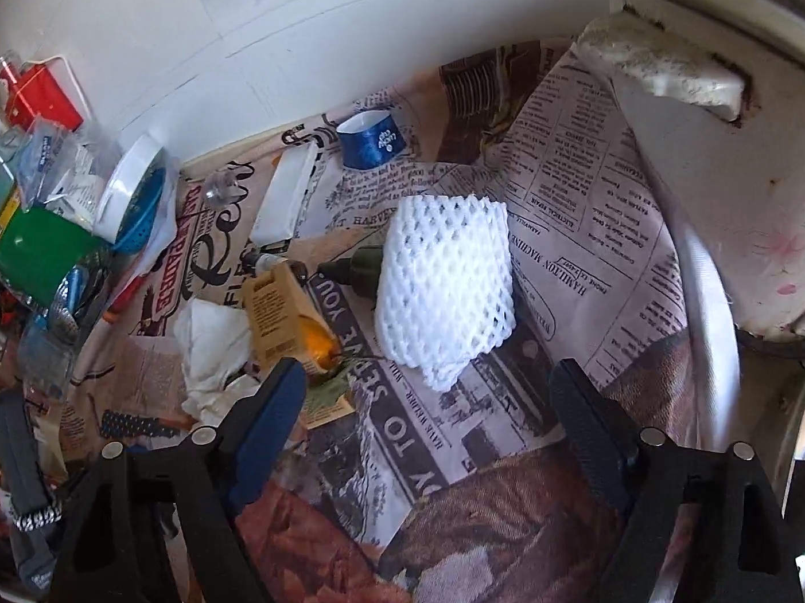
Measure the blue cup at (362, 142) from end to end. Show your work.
True size ≈ 6.2 cm
Endpoints: (342, 152), (396, 126)
Apparent size = sqrt((396 - 342)^2 + (152 - 126)^2) = 60 px
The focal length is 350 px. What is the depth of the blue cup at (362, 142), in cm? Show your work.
Distance from the camera = focal length * true size / apparent size = 350 * 6.2 / 60 = 36.2 cm
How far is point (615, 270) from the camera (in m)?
0.162
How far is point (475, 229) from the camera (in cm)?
19.4
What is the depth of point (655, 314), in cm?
13.9
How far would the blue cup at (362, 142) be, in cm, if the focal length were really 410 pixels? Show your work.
Distance from the camera = focal length * true size / apparent size = 410 * 6.2 / 60 = 42.4 cm
